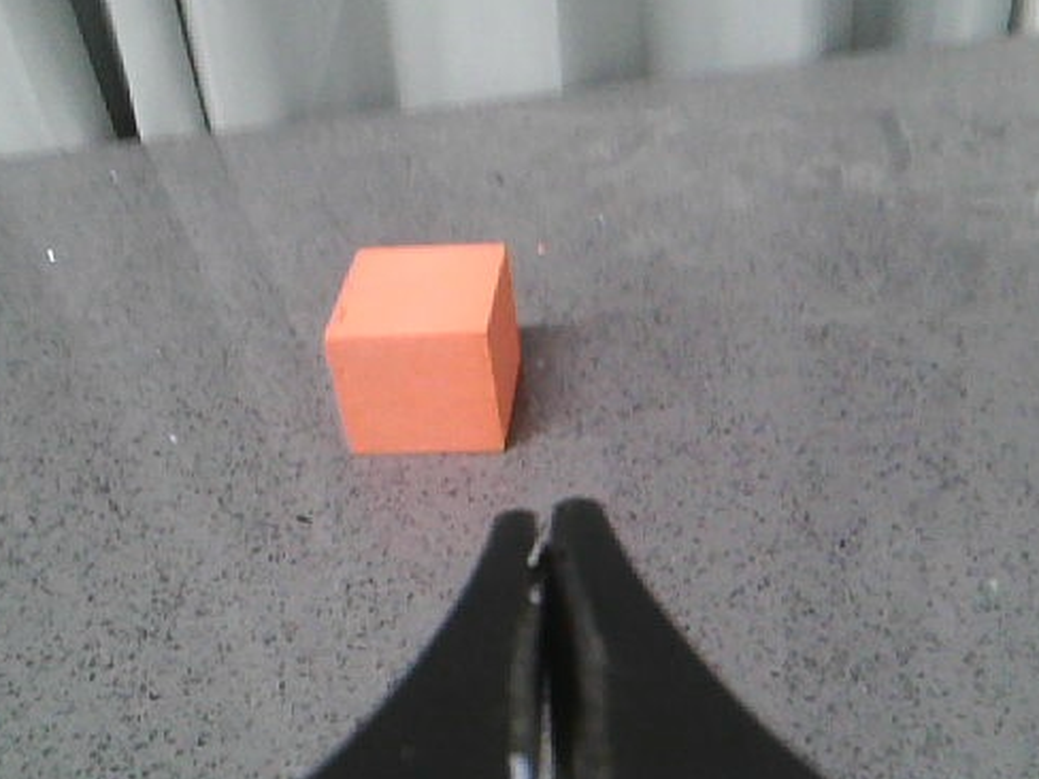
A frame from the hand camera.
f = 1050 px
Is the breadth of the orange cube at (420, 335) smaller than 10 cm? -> Yes
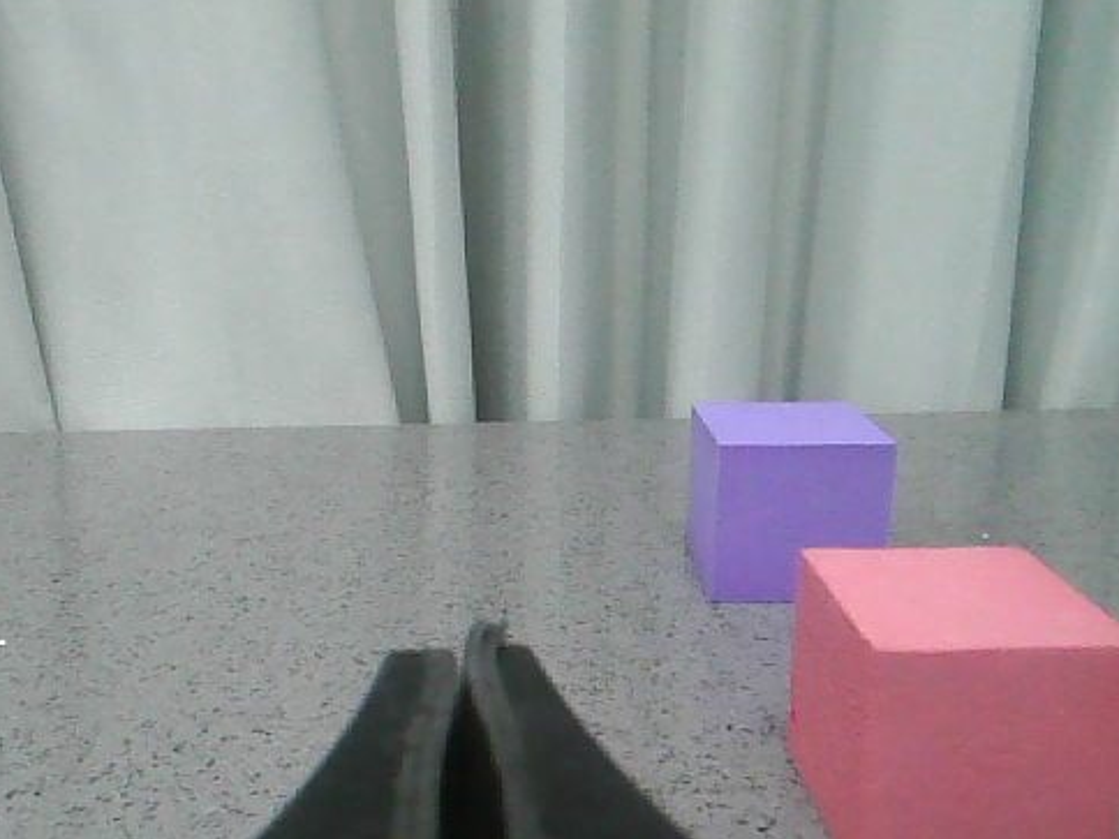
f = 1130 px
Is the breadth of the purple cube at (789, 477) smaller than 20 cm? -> Yes
